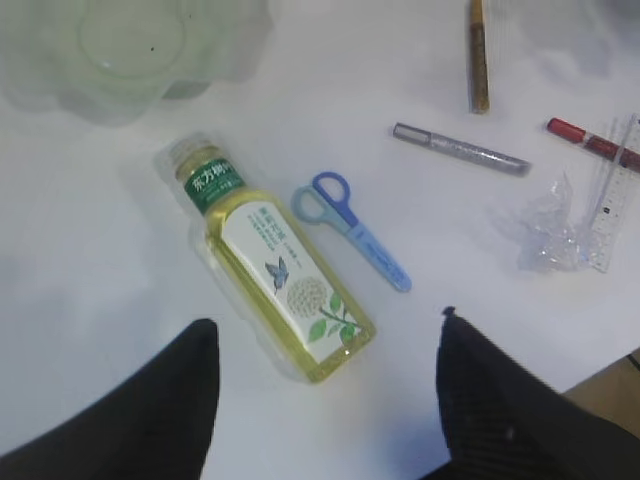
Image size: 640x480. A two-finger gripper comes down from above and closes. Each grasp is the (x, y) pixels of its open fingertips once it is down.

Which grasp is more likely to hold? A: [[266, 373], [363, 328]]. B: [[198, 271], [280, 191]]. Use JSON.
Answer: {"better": "B", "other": "off_balance"}

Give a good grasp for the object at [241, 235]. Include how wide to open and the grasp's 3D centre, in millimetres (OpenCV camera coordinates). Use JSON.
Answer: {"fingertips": [[212, 280], [304, 219]], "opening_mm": 83, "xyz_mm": [-46, 20, 370]}

